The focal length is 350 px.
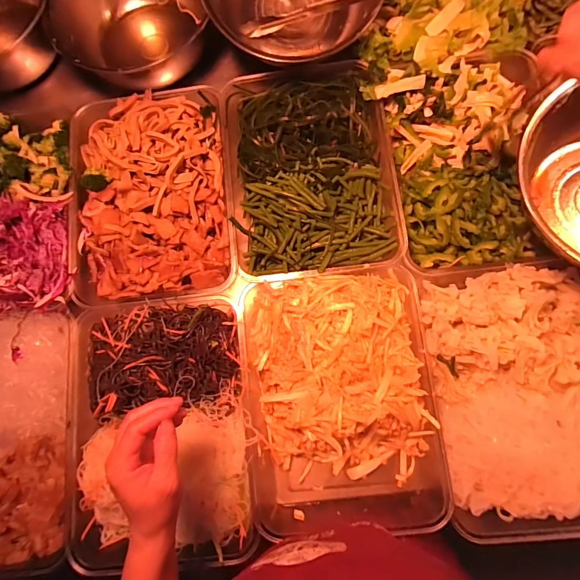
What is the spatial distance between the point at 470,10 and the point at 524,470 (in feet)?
2.209

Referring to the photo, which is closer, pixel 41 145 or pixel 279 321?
pixel 279 321

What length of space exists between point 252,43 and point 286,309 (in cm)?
46.8

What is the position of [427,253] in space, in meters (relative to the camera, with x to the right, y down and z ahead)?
(0.210, -0.057, 0.543)

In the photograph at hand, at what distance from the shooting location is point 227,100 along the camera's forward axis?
0.586m

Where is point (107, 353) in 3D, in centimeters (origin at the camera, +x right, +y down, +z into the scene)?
(-25.6, 9.0, 49.8)

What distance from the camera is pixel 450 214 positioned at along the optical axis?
1.695 feet

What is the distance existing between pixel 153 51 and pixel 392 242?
1.975 ft

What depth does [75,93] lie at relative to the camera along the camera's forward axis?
704mm

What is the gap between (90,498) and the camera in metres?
0.481

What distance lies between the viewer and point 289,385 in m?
0.490

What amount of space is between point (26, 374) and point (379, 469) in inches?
20.75

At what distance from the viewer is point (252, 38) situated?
613mm

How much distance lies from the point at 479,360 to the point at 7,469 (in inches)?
26.46

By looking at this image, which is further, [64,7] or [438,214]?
[64,7]

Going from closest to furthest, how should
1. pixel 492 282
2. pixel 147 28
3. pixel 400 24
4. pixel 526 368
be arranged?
1. pixel 526 368
2. pixel 492 282
3. pixel 400 24
4. pixel 147 28

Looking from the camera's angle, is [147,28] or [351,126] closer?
[351,126]

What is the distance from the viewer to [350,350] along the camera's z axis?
1.550 ft

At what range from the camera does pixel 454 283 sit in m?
0.537

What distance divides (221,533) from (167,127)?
23.60 inches

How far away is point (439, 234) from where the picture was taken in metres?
0.520

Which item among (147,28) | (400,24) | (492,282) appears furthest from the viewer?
(147,28)

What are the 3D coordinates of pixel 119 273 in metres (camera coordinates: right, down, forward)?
(-0.272, -0.027, 0.566)
